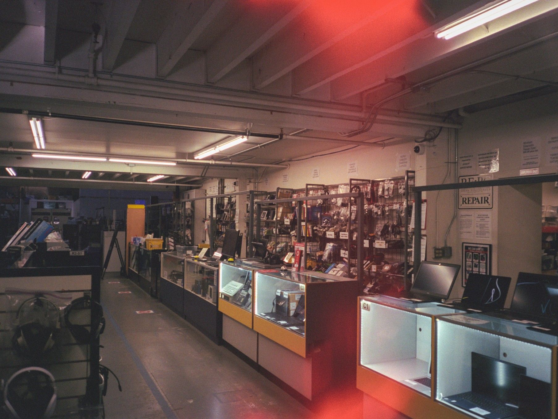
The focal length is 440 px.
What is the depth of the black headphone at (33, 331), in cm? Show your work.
Edge pixels: (36, 297), (36, 357)
True size parallel to the image plane ≈ 27.9 cm
Size in pixels = 357 − 297 = 60 px
Distance from the camera = focal length × true size / size in pixels = 440 × 27.9 / 60 = 204.6 cm
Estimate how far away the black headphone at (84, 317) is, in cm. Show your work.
Edge pixels: (84, 296), (84, 343)
True size parallel to the image plane ≈ 23.2 cm
Size in pixels = 343 − 296 = 47 px
Distance from the camera = focal length × true size / size in pixels = 440 × 23.2 / 47 = 217.2 cm
